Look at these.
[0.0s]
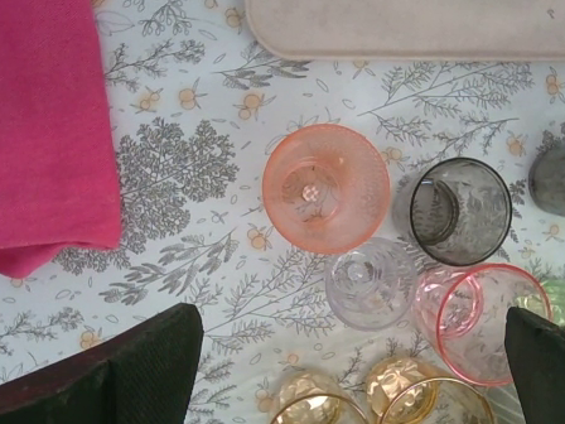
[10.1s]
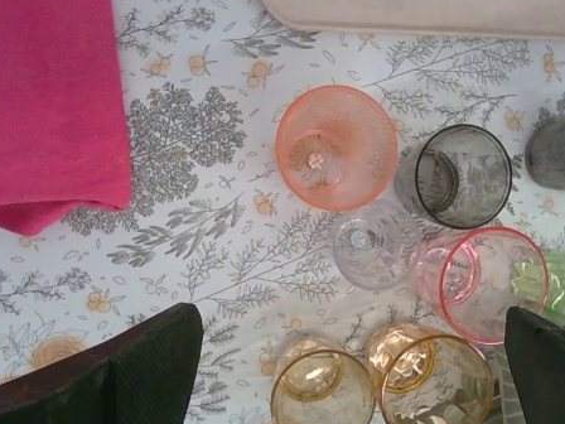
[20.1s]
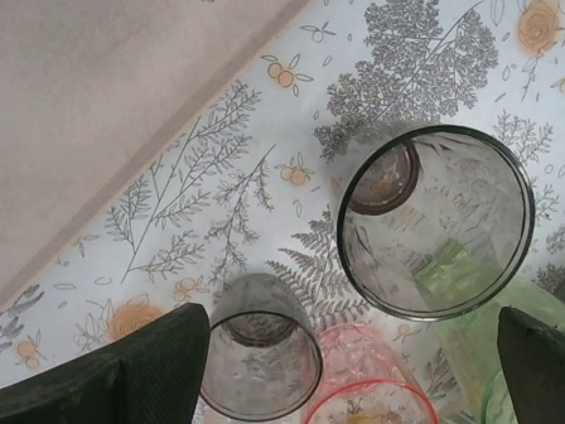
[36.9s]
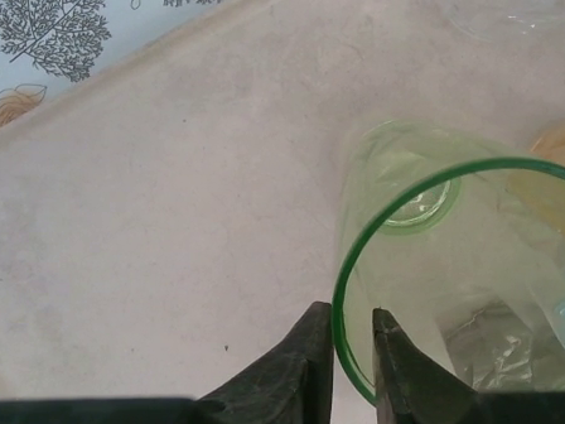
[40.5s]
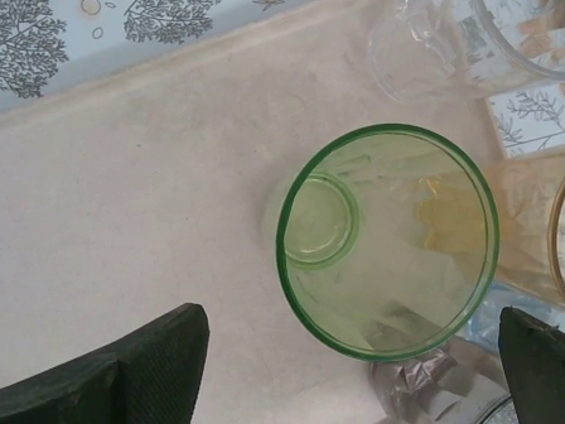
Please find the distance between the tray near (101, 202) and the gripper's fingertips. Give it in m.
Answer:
0.19 m
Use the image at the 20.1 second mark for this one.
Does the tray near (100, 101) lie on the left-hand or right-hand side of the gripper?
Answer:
Left
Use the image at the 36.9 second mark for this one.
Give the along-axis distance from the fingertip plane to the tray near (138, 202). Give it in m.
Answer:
0.11 m
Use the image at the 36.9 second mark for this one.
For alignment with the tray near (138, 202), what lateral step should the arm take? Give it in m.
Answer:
Left 0.12 m
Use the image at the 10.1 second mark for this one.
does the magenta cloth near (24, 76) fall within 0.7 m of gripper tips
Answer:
Yes
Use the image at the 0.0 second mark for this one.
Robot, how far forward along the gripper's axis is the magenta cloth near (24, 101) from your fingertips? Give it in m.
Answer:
0.20 m
